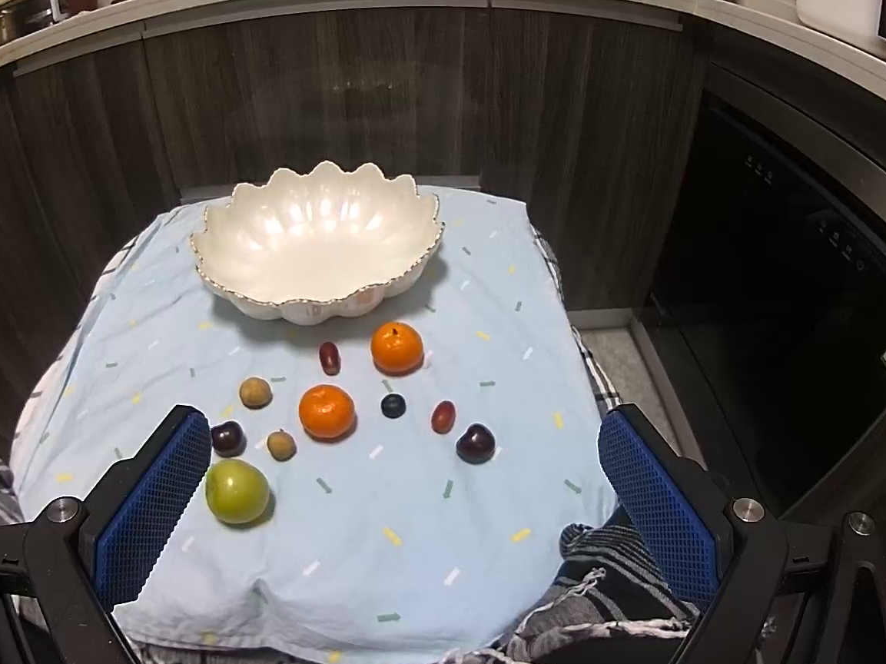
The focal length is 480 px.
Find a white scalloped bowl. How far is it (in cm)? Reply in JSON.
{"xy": [317, 241], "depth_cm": 59.2}
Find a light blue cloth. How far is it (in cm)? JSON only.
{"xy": [367, 549], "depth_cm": 28.8}
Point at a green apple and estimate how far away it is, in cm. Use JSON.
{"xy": [238, 493], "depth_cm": 28.8}
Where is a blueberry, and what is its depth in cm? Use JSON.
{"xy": [394, 406], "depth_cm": 38.4}
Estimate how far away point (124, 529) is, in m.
0.064
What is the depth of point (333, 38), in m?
0.684
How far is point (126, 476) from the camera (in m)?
0.074
